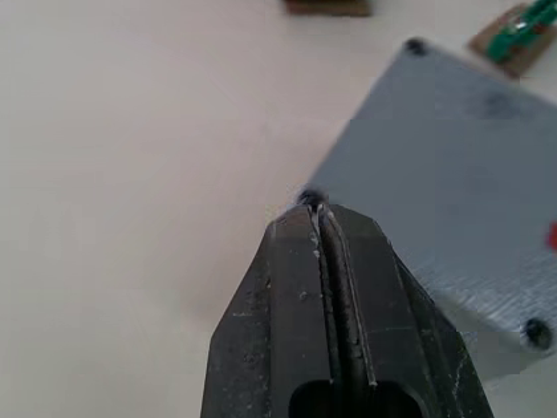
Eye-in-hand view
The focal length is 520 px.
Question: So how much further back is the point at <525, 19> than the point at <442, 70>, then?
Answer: 7.1 cm more distance.

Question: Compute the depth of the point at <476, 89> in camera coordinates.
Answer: I'd estimate 15.5 cm.

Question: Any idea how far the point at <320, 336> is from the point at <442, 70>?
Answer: 12.0 cm or so.

